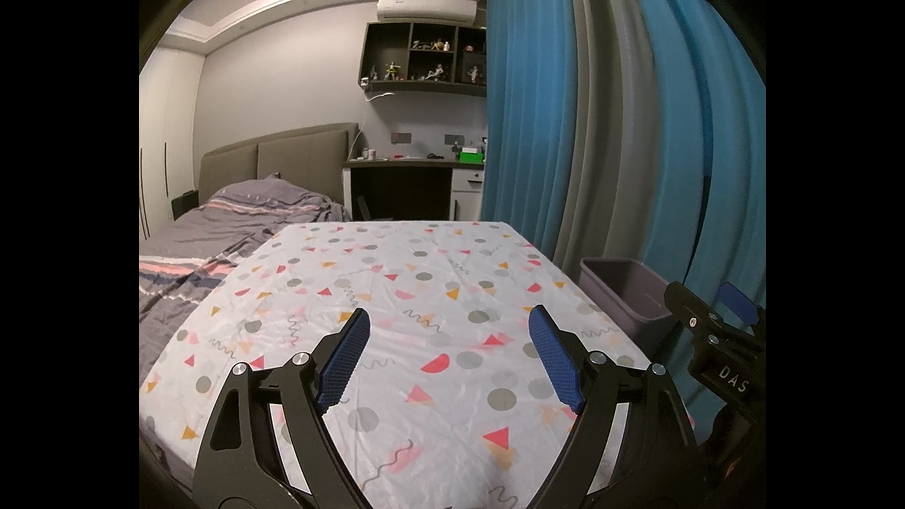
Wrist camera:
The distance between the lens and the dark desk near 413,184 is 1586 mm.
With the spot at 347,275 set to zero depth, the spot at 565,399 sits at -358 mm.
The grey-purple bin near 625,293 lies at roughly 497 mm from the camera.
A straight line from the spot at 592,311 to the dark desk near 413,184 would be 1446 mm long.
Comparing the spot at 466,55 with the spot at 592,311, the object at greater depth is the spot at 466,55.
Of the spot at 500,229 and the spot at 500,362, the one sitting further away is the spot at 500,229.
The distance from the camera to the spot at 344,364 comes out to 77 mm.
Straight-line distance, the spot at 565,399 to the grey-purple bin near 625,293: 606 mm.
